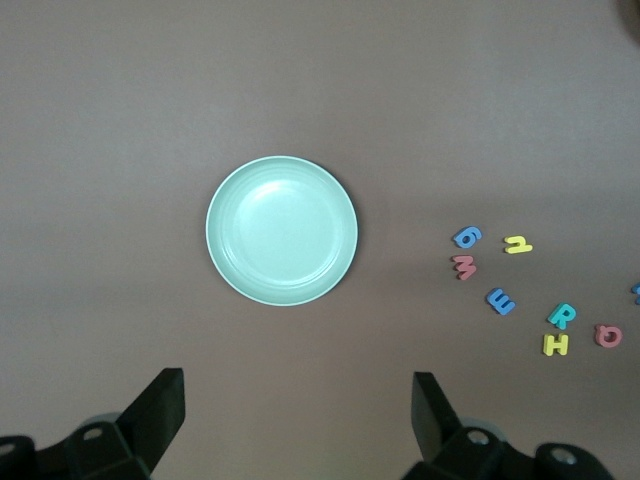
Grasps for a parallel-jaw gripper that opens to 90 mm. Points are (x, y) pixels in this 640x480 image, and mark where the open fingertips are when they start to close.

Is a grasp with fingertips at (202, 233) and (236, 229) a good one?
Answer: Yes

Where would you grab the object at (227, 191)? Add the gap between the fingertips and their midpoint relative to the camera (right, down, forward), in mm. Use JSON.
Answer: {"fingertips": [[326, 233], [366, 229]], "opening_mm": 55, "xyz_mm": [31, -17, 526]}

